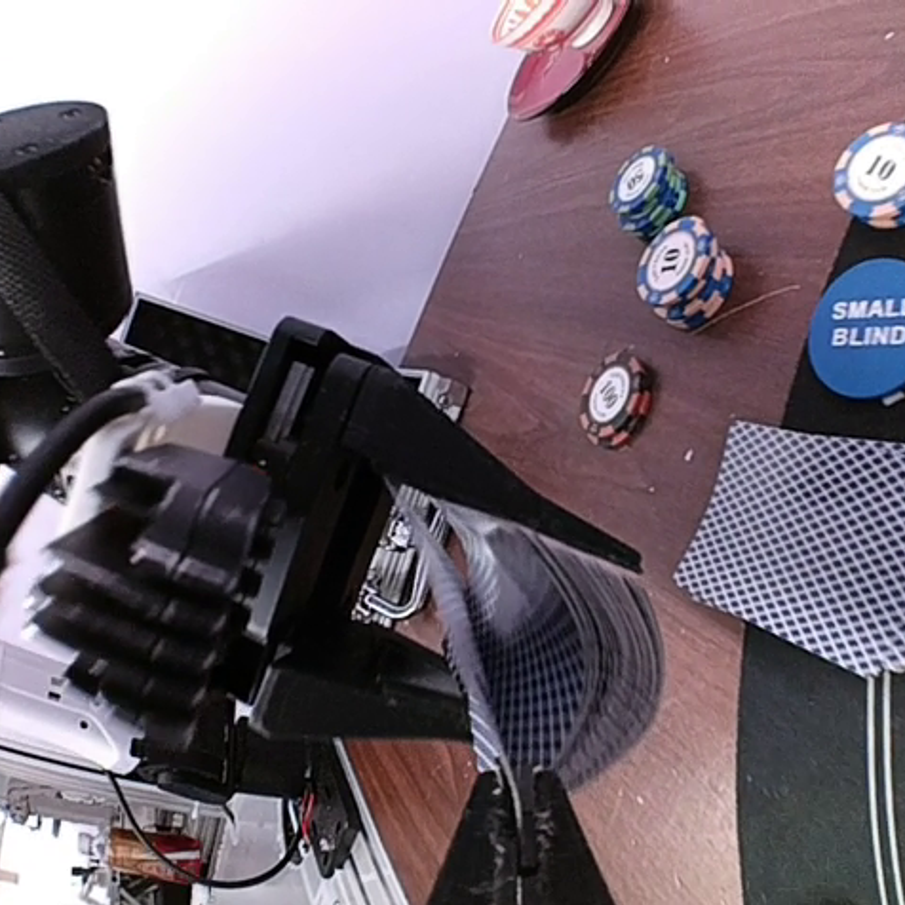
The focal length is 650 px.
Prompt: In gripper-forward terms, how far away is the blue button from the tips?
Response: ~11.4 cm.

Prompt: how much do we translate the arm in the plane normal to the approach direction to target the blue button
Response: Right by 11.1 cm; up by 4.9 cm.

